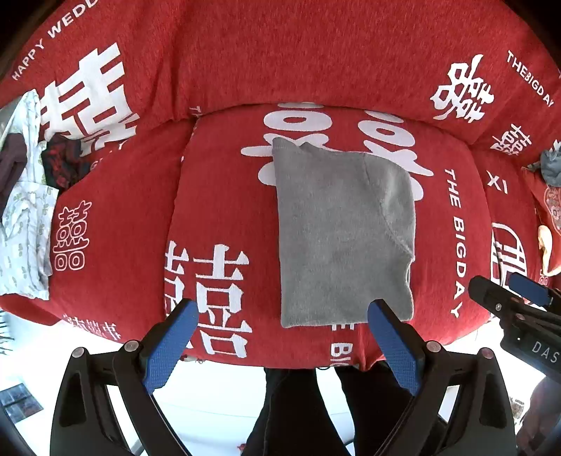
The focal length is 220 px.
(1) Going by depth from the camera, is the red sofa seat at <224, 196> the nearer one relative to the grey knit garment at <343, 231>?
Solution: No.
